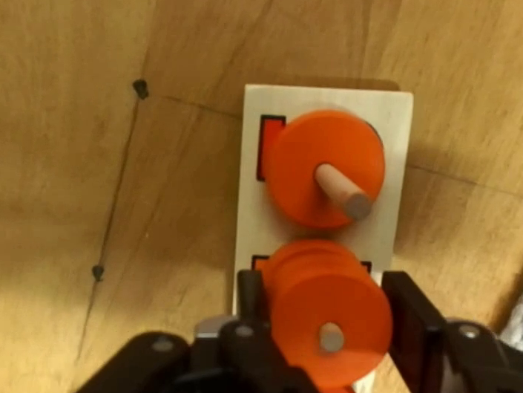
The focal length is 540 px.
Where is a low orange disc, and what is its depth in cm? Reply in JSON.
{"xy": [328, 137], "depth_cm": 16.5}
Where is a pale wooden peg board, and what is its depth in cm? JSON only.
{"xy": [383, 107], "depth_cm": 17.7}
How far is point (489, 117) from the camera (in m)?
0.185
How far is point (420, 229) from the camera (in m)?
0.196
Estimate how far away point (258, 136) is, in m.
0.180
